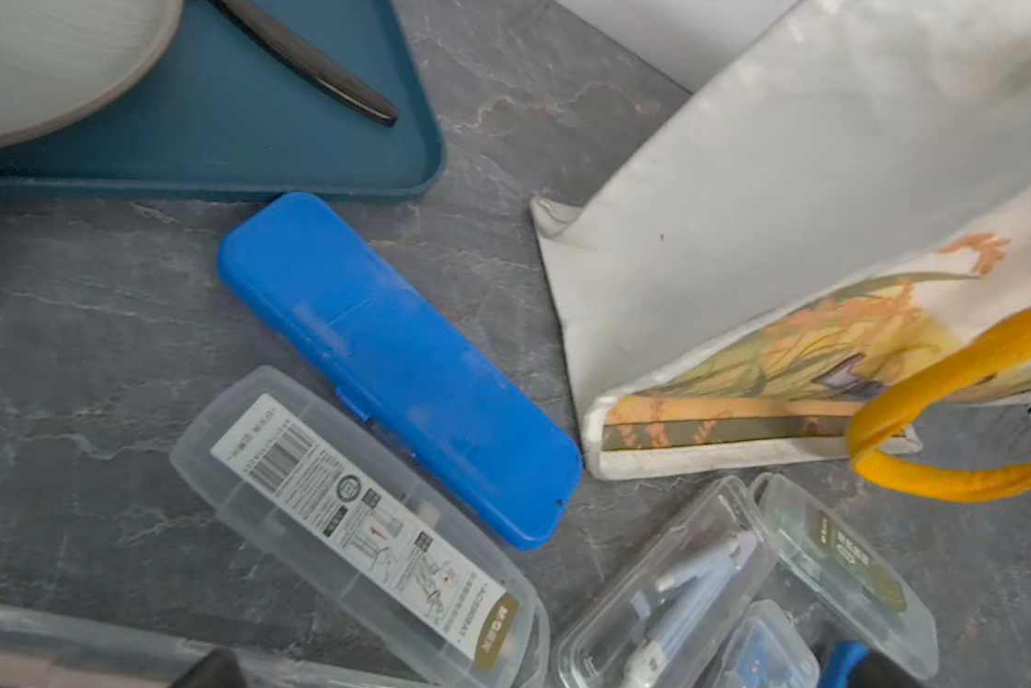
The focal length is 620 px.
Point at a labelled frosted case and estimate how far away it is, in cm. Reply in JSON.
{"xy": [637, 651], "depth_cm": 24.9}
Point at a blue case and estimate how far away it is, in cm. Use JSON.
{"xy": [415, 377], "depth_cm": 23.9}
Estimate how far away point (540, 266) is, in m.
0.328
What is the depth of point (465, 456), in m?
0.237
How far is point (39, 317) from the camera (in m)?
0.192
